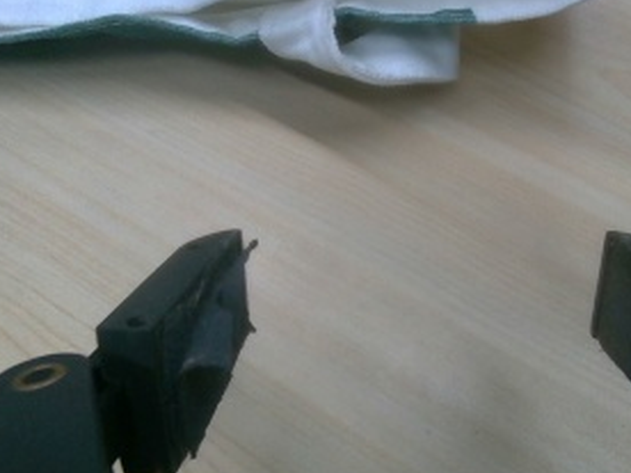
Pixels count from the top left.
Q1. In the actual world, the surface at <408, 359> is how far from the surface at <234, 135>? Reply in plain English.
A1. Roughly 8.9 centimeters in a straight line.

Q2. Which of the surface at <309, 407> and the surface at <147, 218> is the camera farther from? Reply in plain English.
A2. The surface at <147, 218> is deeper.

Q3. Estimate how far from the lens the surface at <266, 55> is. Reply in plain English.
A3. Around 18.0 centimeters.

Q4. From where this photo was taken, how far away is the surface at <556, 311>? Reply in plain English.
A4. 13.3 centimeters.

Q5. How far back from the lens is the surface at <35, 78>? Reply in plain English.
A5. The camera is 17.7 centimeters from the surface at <35, 78>.

